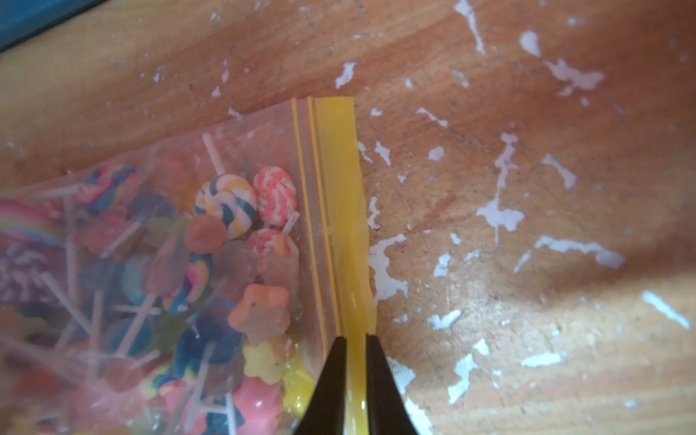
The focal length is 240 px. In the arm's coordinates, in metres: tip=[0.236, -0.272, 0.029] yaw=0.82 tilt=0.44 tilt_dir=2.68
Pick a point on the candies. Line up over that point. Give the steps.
Candies: pixel (226, 205)
Going straight down, the gripper lands at: (355, 334)
Gap right in the image ≈ -0.054 m
Gap up in the image ≈ 0.052 m
Image right, in the arm's axes = (cos(yaw), sin(yaw)) = (cos(0.82), sin(0.82)) = (0.682, 0.731)
Image up, in the arm's axes = (-sin(yaw), cos(yaw)) = (-0.731, 0.682)
Move = gap right × image right + gap up × image up = -0.054 × (0.682, 0.731) + 0.052 × (-0.731, 0.682) = (-0.075, -0.004) m
Goal = tip + move = (0.236, -0.272) + (-0.075, -0.004) = (0.161, -0.276) m
Distance to move = √((-0.075)² + (-0.004)²) = 0.075 m
Lined up already (within 0.02 m)? 0.075 ≥ 0.02, so no
